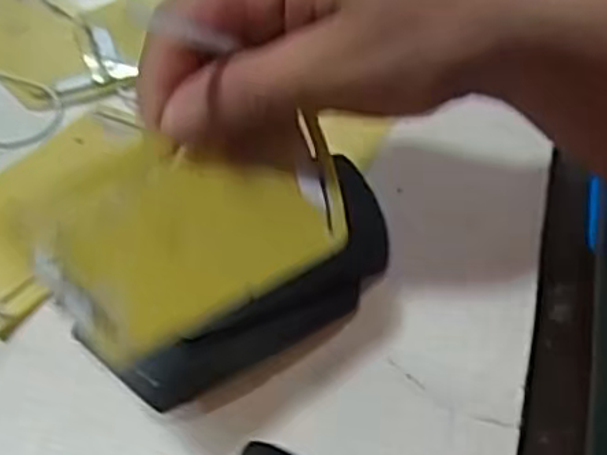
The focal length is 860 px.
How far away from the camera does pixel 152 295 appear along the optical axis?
25.5 cm

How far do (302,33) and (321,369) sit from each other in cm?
12.5

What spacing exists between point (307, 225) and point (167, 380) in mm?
78

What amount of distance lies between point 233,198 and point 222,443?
87 millimetres

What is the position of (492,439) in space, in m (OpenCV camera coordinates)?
(0.066, 0.074, 0.302)

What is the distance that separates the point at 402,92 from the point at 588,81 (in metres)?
0.066

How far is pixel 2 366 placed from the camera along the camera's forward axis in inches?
12.16

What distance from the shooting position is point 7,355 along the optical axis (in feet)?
1.022

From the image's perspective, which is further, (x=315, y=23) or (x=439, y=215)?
(x=439, y=215)

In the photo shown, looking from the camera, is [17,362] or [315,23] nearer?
[315,23]

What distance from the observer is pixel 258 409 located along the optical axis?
0.305 meters

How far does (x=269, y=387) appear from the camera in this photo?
1.022 ft

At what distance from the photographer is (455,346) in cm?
32.8

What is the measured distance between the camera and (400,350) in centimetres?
32.5

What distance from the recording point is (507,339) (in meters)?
0.330

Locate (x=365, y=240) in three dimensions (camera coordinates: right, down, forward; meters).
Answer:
(0.025, 0.005, 0.348)

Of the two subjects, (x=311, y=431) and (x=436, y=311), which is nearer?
(x=311, y=431)

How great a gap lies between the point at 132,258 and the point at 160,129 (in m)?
0.043

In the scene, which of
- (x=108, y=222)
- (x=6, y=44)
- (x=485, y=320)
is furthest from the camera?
(x=6, y=44)

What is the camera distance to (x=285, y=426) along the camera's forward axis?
11.81 inches

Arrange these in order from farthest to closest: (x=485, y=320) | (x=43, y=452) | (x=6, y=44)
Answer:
1. (x=6, y=44)
2. (x=485, y=320)
3. (x=43, y=452)

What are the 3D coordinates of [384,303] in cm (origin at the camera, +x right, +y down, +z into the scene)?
(3.2, 3.0, 33.7)

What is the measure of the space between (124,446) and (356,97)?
0.142 meters
